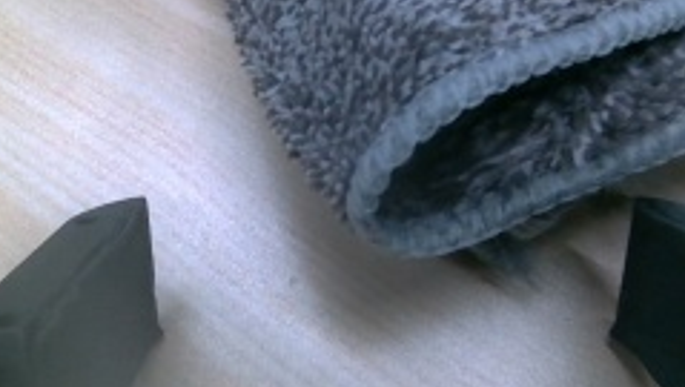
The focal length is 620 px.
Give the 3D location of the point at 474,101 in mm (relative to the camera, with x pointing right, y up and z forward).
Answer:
(17, 12, 80)

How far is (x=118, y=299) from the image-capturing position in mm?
78

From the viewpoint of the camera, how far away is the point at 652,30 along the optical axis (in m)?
0.089

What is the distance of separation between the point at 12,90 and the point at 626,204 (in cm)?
12.5

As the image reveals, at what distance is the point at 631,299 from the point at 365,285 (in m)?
0.042

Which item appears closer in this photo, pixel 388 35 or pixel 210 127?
pixel 388 35

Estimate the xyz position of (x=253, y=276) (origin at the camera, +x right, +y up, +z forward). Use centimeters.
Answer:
(-1.6, -1.5, 10.9)

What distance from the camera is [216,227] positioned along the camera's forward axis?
11.3cm

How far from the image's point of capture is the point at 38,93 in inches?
5.02

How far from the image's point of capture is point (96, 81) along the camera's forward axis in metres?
0.129

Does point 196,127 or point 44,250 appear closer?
point 44,250

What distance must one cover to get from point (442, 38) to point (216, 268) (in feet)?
0.185

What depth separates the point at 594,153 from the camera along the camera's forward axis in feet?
0.299

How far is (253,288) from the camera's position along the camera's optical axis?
10.8 centimetres

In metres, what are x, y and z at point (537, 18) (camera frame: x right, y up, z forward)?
(0.026, 0.023, 0.084)

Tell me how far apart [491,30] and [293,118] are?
29mm

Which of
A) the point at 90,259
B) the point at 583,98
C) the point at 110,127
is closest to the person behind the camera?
the point at 90,259

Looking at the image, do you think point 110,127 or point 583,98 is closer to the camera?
point 583,98

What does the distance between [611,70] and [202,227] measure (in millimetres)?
73

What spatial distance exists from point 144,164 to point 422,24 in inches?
2.51

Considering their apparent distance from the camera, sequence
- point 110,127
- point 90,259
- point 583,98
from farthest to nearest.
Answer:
point 110,127
point 583,98
point 90,259

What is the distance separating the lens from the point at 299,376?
0.101 meters

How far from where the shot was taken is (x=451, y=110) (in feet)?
0.258
